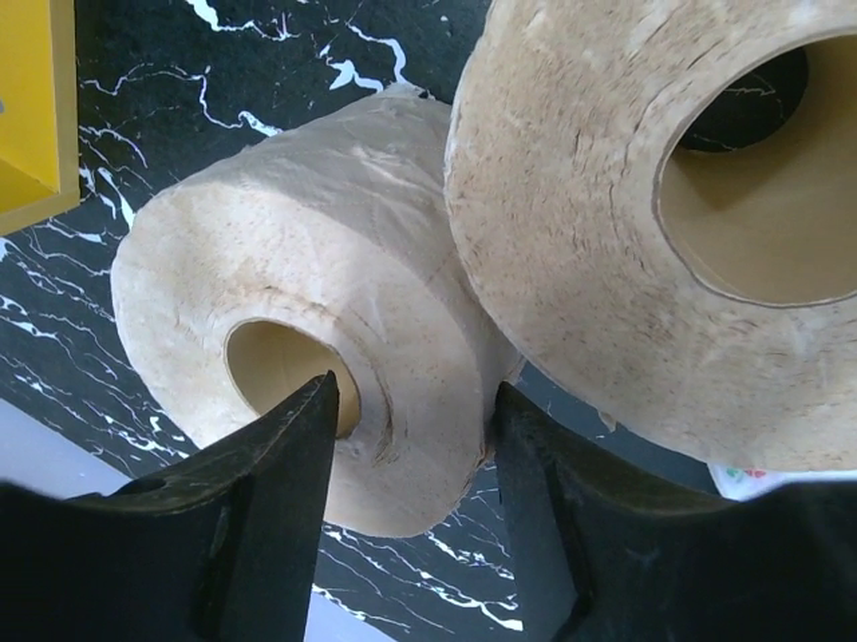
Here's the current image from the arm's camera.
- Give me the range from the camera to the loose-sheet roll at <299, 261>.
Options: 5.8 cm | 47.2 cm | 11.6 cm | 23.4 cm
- 11.6 cm
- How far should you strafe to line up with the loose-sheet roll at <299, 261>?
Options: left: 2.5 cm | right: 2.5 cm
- left: 2.5 cm
